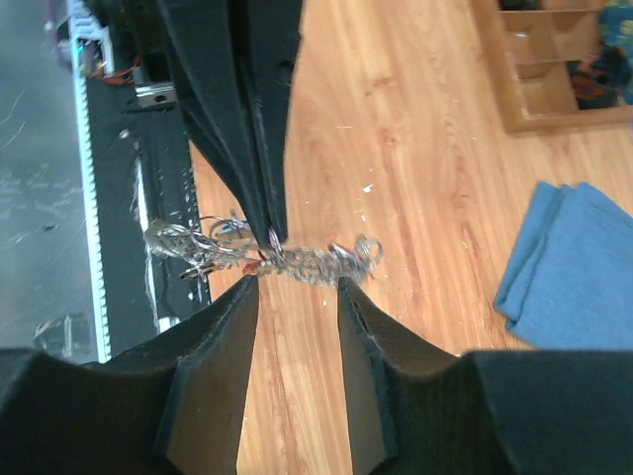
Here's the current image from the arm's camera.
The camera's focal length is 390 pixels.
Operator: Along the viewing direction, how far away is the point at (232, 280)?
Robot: Roughly 47.6 centimetres
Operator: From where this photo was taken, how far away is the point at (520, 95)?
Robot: Roughly 54.9 centimetres
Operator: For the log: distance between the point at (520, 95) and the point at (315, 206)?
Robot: Roughly 34.0 centimetres
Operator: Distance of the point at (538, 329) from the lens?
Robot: Roughly 51.3 centimetres
